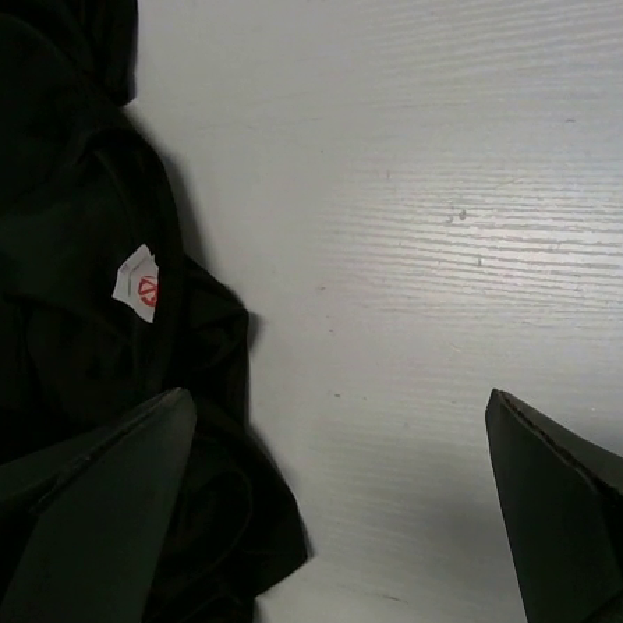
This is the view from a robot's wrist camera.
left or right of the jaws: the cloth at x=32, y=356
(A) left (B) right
A
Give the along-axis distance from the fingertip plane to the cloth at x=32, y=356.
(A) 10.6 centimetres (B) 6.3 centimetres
A
